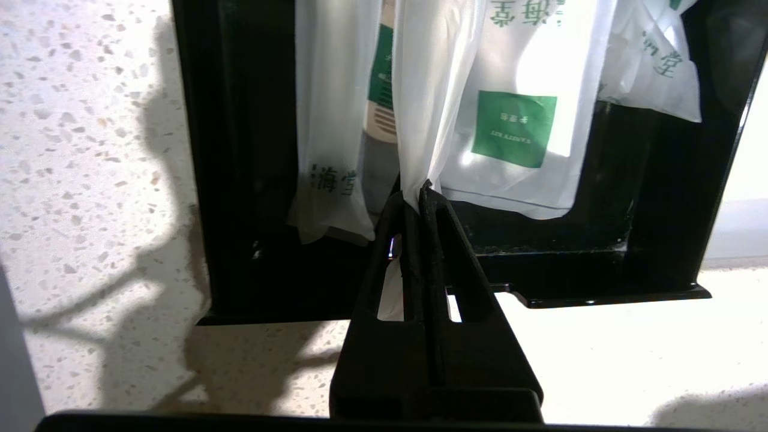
width of the green label? Use a full sentence.
A gripper closing on the green label needs an opening of about 2.9 centimetres.

please estimate depth for the green label
Use a full sentence.
The distance between the lens and the green label is 15.7 centimetres.

Between the long slim packet and the green label, how far is it? Use a full sentence.
A straight line from the green label to the long slim packet would be 4.5 centimetres long.

